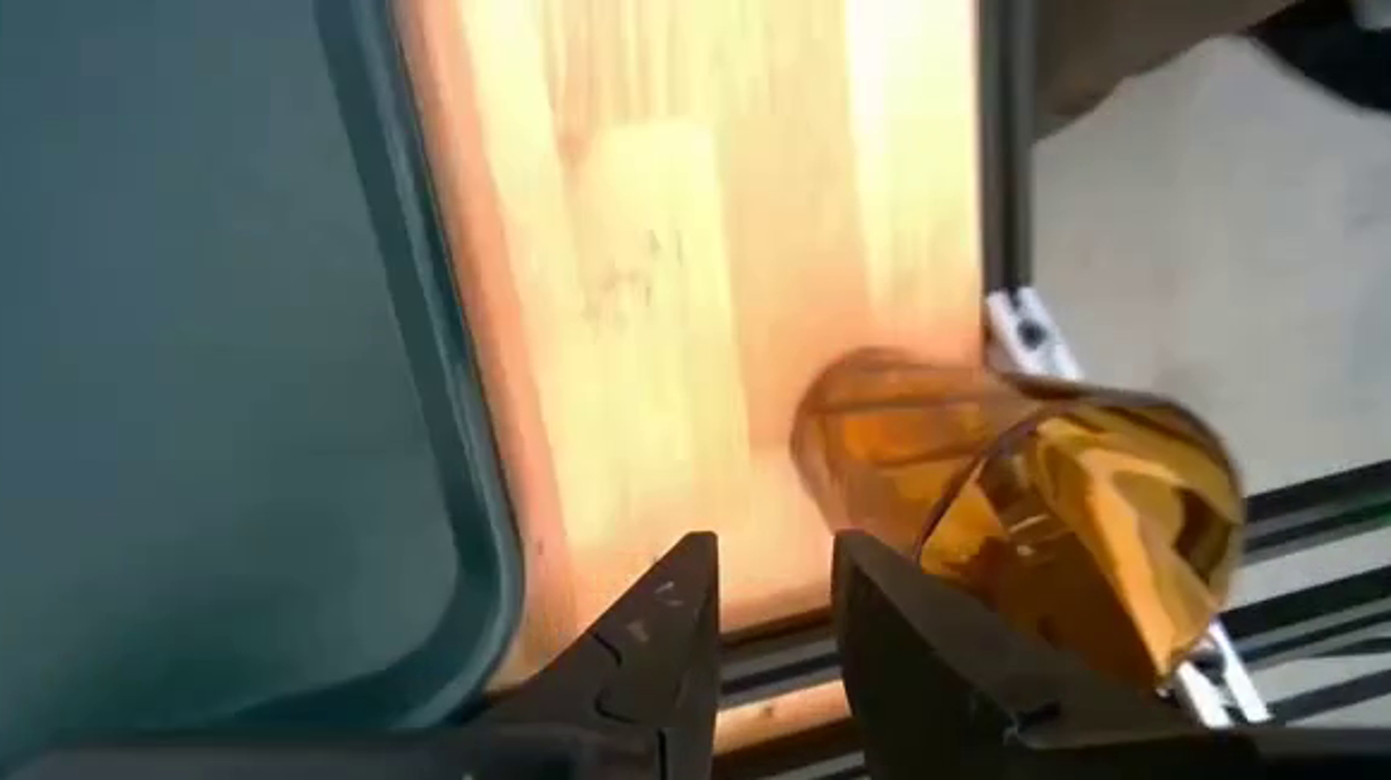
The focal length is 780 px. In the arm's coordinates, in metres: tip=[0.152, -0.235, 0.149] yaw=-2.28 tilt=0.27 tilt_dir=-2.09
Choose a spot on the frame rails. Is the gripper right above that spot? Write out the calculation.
Frame rails: at (1339, 513)
Spot straight below the gripper: (601, 357)
Gap right in the picture ≈ 0.335 m
Gap up in the picture ≈ -0.089 m
Picture right, in the arm's axes = (cos(yaw), sin(yaw)) = (cos(-2.28), sin(-2.28)) = (-0.651, -0.759)
Picture up, in the arm's axes = (-sin(yaw), cos(yaw)) = (0.759, -0.651)
Move = gap right × picture right + gap up × picture up = 0.335 × (-0.651, -0.759) + (-0.089) × (0.759, -0.651) = (-0.286, -0.196) m
Goal = tip + move = (0.152, -0.235) + (-0.286, -0.196) = (-0.134, -0.431) m
Length of the move = √((-0.286)² + (-0.196)²) = 0.347 m
Lined up (within 0.02 m)? 0.347 ≥ 0.02, so no
